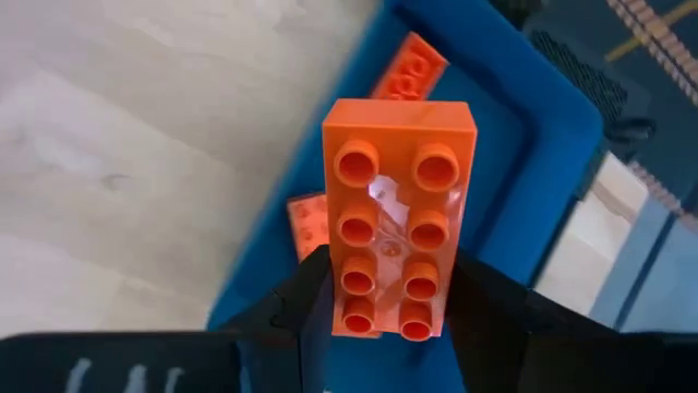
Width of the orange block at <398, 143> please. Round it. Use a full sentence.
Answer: From the image, the width of the orange block at <398, 143> is estimated at 3 cm.
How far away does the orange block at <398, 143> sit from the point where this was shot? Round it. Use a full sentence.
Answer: From where the picture was taken, the orange block at <398, 143> is about 7 cm away.
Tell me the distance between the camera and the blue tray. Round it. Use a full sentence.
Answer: In camera coordinates, the blue tray has a depth of 28 cm.
